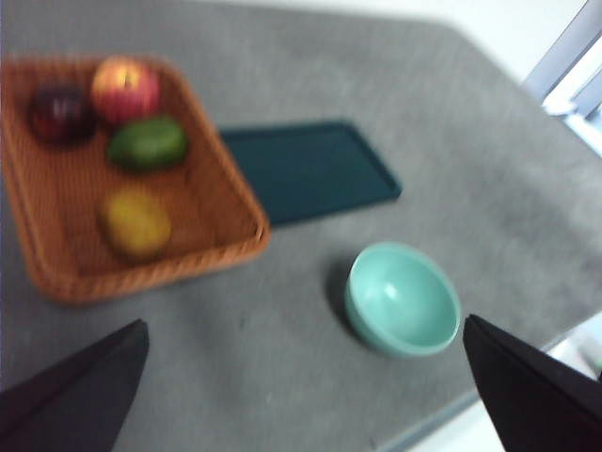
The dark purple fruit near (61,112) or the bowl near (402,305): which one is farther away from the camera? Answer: Farther: the bowl
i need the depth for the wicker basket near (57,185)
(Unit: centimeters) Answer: Depth: 41.4 cm.
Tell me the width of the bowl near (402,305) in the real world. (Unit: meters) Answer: Close to 0.121 m.
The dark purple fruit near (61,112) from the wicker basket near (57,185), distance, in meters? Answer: Roughly 0.070 m in a straight line.
